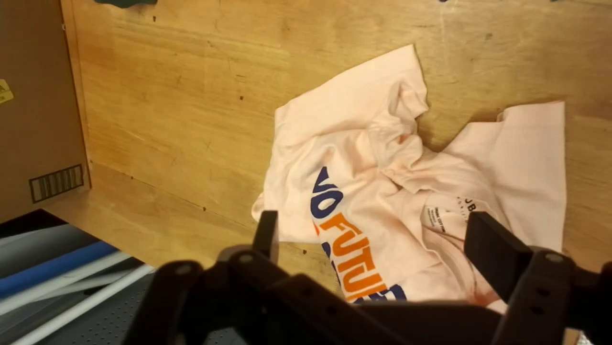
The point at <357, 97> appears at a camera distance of 33.7 centimetres.
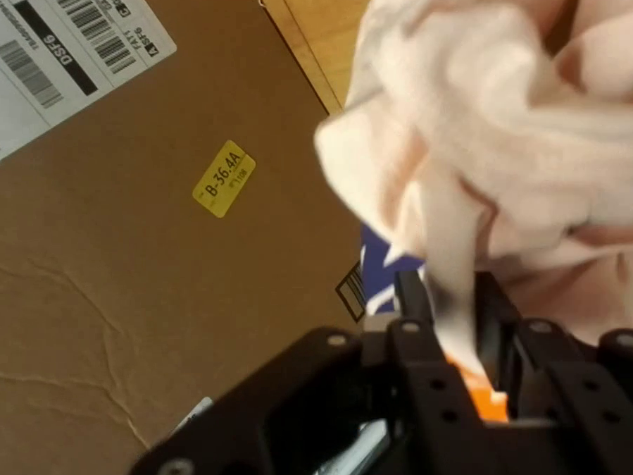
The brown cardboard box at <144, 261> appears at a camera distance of 30.8 centimetres.
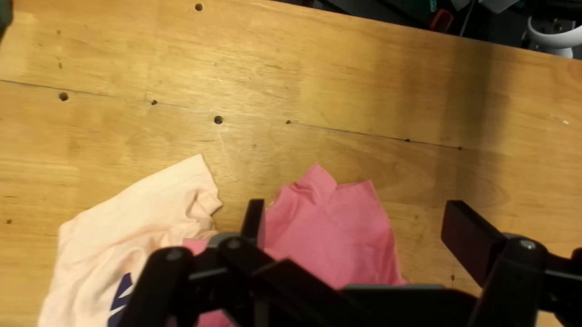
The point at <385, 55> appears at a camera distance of 40.3 centimetres.
